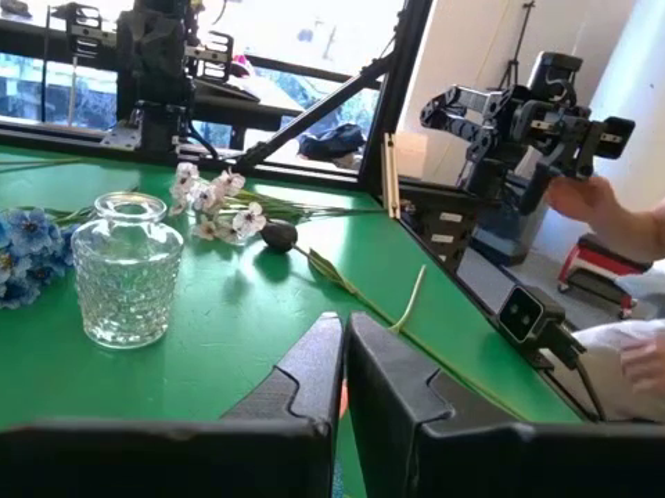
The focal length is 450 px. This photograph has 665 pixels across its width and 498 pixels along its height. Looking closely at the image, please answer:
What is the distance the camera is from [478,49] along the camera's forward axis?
130.40 inches

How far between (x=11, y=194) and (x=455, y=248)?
2.535 ft

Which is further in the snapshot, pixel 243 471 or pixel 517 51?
pixel 517 51

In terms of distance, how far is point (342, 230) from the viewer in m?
0.63

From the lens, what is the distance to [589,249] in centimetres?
281.0

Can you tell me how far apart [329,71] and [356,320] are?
3630 mm

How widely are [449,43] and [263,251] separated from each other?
322.1 centimetres

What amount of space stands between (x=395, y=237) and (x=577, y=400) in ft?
1.06

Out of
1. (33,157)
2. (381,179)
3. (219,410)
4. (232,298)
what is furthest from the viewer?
(381,179)

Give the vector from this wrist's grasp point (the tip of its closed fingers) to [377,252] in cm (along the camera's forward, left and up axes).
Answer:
(47.4, -5.4, 1.6)

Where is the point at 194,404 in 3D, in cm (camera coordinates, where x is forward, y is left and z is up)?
(28.6, 9.0, -10.2)

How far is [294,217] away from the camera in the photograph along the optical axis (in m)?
0.63

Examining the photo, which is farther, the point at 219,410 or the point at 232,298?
the point at 232,298

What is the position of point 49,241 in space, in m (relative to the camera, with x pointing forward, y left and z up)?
(0.341, 0.226, 0.006)

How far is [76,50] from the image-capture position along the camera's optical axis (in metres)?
0.50

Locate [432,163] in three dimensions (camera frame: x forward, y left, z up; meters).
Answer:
(3.590, -0.782, 0.669)

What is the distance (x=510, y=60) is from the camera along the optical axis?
3.42 m

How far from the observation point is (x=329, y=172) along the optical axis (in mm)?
823

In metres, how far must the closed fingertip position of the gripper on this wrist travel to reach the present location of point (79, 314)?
0.31

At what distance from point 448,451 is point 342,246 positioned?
1.729 feet

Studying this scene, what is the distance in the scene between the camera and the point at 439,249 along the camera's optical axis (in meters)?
0.94

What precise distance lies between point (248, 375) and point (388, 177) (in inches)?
19.84

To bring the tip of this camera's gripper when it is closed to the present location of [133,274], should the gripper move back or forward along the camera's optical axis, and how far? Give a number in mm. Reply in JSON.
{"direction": "forward", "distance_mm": 178}

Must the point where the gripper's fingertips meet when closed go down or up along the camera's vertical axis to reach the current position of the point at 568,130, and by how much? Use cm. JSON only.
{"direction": "up", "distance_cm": 18.3}

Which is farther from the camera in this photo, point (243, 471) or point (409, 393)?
point (409, 393)

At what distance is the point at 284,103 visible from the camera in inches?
44.25

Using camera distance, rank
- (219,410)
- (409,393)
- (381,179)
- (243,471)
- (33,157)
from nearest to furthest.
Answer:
(243,471), (409,393), (219,410), (33,157), (381,179)
